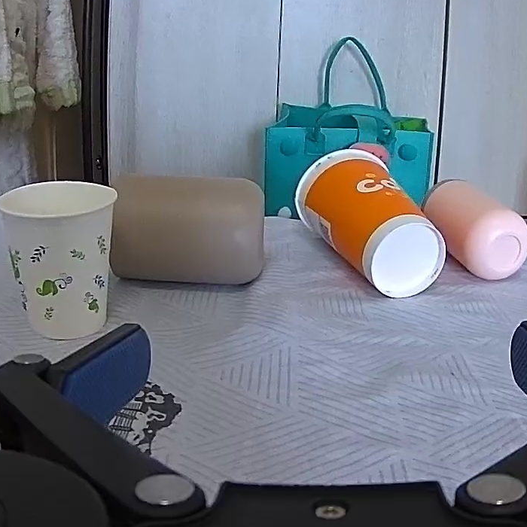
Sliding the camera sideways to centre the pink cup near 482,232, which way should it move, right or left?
right
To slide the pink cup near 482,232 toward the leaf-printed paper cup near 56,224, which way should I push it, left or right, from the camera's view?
left
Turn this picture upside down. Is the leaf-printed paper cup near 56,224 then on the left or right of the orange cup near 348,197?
right
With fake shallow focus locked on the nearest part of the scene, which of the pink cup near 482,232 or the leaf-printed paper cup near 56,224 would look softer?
the pink cup
